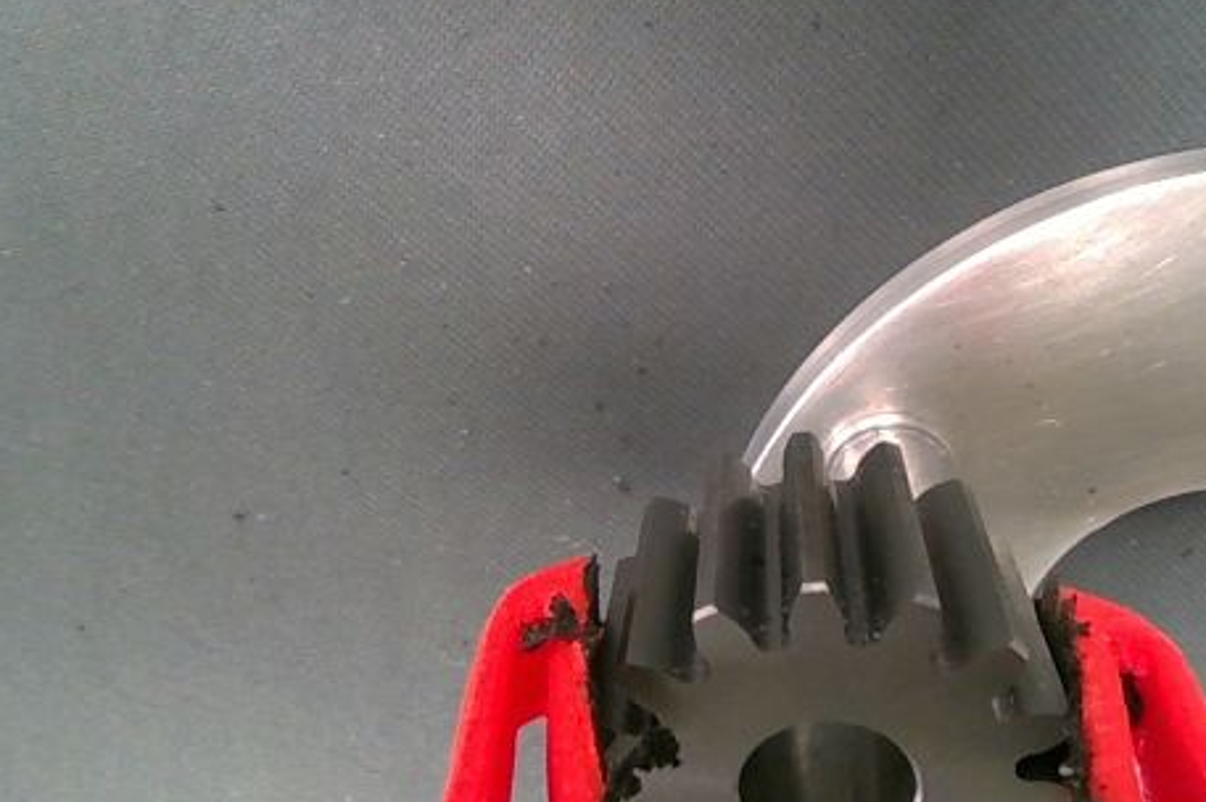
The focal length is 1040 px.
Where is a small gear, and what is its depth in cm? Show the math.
Pixel: (835, 650)
Opposite edges: (605, 692), (1062, 692)
Span in pixels = 1062 - 605 = 457 px
True span ~ 3.6 cm
Depth = focal length * true span / span in pixels = 1040 * 3.6 / 457 = 8.2 cm
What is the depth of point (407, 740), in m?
0.175
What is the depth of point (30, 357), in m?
0.141
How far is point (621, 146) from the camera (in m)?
0.124
